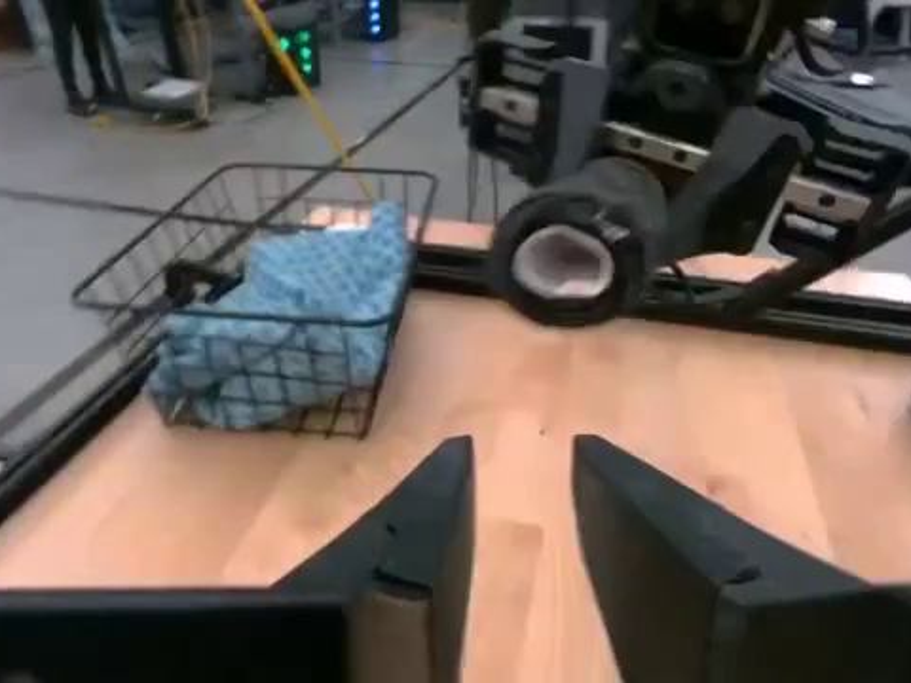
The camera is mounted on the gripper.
the black oblong roll located at x=574, y=234 left-right relation to gripper - Right.
vertical fingertip jog to the black oblong roll located at x=574, y=234 in wrist frame - Up: 1.1 inches.
forward gap from the fingertips along the gripper's axis to the black oblong roll located at x=574, y=234 - 2.5 inches.
